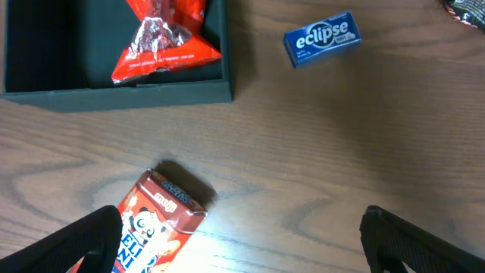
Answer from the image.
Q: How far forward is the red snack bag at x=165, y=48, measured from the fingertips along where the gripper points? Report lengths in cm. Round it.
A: 18 cm
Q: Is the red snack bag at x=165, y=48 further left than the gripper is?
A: yes
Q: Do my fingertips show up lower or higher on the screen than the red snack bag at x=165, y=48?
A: lower
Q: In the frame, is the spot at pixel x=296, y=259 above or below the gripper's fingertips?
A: below
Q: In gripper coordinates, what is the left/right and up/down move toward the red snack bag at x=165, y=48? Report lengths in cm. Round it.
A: left by 7 cm, up by 5 cm
